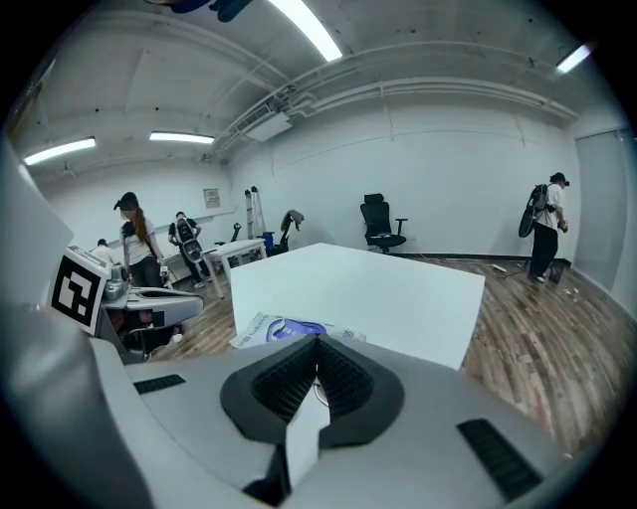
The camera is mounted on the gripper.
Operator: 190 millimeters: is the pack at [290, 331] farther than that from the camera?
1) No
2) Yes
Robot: 2
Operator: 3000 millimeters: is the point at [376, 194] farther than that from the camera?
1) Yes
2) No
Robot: 2
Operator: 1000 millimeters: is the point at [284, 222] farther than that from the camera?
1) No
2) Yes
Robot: 2
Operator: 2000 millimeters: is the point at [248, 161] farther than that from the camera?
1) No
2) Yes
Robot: 2
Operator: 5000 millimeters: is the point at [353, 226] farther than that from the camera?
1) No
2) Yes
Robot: 1
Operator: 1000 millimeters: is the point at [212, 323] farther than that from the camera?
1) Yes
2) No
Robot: 1
